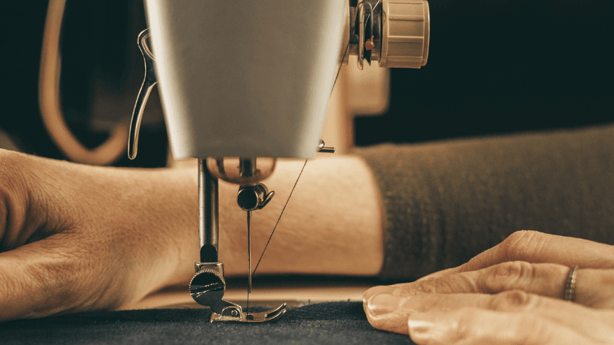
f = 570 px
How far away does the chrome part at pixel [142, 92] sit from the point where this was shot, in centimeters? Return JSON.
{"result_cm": 17.5}
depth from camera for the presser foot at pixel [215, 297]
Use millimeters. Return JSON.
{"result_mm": 177}
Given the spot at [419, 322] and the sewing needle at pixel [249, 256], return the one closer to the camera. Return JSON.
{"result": "spot at [419, 322]"}
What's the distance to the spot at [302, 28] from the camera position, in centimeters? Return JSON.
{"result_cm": 15.3}
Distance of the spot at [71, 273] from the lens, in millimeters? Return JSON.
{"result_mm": 191}
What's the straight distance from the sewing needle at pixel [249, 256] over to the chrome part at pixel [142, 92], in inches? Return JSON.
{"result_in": 2.4}
